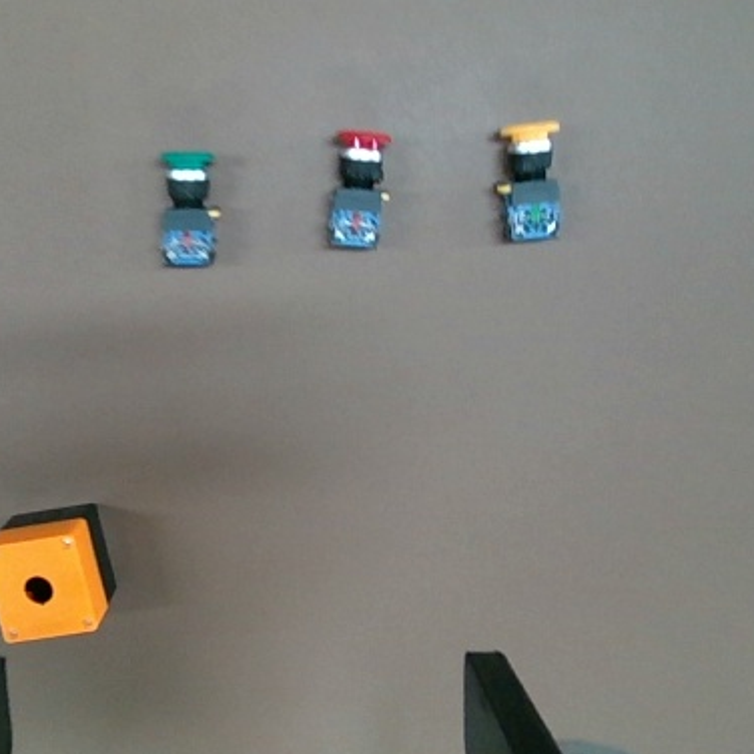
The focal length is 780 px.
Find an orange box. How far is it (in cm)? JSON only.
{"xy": [49, 572], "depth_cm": 56.6}
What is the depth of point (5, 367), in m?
0.595
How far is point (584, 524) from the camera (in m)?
0.612
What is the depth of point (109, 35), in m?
0.538
